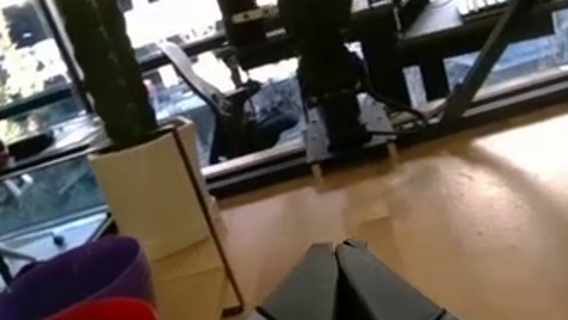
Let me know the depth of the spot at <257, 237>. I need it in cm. 64.1 cm
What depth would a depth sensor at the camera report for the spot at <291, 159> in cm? 81.5 cm
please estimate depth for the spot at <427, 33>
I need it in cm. 110.1 cm
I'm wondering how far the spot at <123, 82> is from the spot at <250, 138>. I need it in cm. 172.2 cm
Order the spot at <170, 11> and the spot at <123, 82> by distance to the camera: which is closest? The spot at <123, 82>
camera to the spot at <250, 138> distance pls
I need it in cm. 236.6 cm
